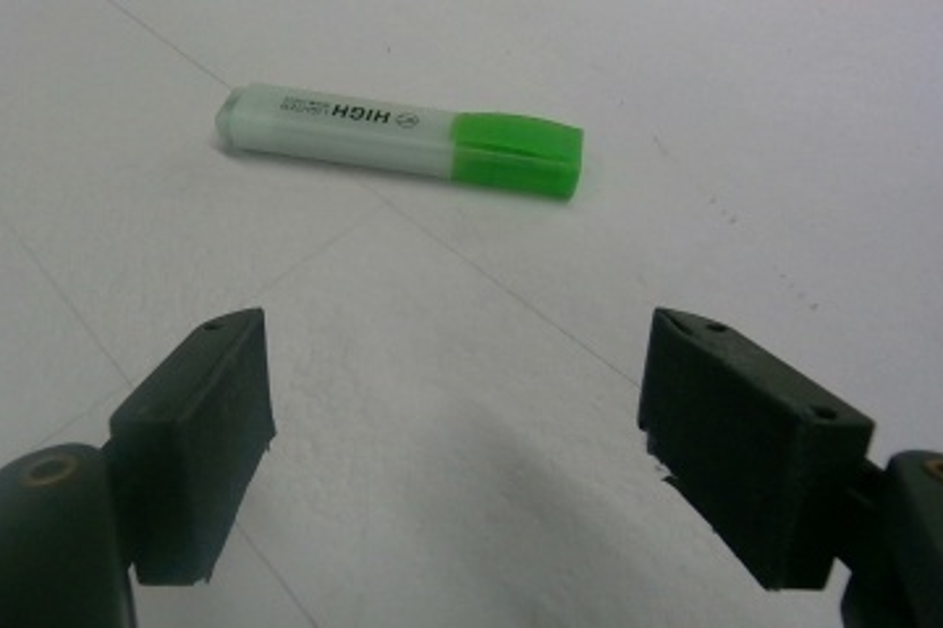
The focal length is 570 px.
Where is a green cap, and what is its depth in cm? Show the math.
Pixel: (519, 153)
Edge pixels: (453, 142), (580, 163)
Span in the image = √((580 - 453)² + (163 - 142)²) = 129 px
True span ≈ 4.0 cm
Depth = focal length · true span / span in the image = 570 · 4.0 / 129 = 17.7 cm
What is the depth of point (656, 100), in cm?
21.1
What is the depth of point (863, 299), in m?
0.159
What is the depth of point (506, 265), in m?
0.168
